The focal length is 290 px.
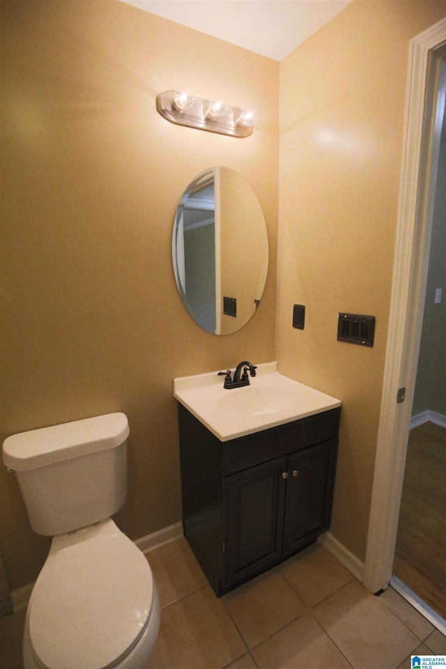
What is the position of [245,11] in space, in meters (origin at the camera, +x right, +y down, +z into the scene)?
(0.09, -1.35, 1.23)

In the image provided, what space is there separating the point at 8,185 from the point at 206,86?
98 cm

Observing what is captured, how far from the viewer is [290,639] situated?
117cm

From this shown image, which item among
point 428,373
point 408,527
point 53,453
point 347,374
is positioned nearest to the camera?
point 53,453

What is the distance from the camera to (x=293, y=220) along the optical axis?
5.16ft

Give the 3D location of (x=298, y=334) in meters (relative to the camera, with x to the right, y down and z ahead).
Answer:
(0.42, 0.00, 1.62)

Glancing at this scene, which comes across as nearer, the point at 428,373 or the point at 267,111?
the point at 267,111

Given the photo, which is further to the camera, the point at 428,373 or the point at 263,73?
the point at 428,373

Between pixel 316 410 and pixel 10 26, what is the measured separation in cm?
184

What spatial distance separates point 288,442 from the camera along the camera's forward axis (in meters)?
1.26

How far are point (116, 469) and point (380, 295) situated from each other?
4.28 ft

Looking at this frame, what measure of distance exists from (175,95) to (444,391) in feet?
9.97

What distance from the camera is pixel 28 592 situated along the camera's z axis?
1310 millimetres

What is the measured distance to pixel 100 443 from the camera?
1163 millimetres

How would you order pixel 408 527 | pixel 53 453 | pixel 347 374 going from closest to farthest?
pixel 53 453 → pixel 347 374 → pixel 408 527

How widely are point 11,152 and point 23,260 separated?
380mm

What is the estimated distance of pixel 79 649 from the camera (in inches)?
30.7

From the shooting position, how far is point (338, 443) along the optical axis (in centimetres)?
143

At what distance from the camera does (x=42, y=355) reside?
121 centimetres

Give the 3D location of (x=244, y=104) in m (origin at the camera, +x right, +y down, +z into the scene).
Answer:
(0.11, -1.15, 1.48)

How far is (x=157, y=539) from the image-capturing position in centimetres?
159

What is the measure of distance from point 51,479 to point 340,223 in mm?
1587

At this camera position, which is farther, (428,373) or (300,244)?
(428,373)
